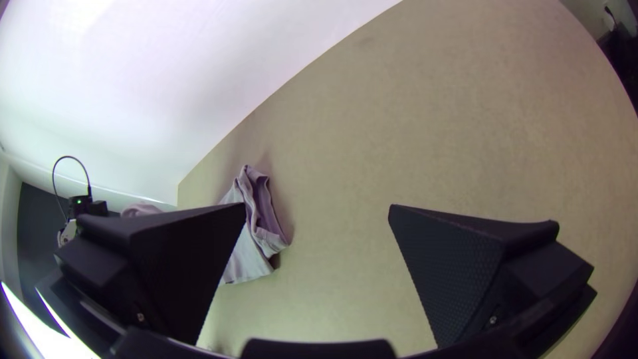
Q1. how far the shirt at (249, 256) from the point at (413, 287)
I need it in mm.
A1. 286

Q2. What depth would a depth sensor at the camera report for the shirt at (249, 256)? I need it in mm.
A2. 369

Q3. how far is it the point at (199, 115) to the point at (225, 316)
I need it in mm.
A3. 508

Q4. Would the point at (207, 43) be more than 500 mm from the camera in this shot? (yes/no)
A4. no

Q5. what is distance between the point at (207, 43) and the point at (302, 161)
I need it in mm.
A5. 283

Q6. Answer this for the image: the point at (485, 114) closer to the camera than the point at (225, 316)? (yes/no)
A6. yes

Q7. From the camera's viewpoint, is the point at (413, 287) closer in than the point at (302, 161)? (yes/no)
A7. yes

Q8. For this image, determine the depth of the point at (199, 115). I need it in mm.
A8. 521

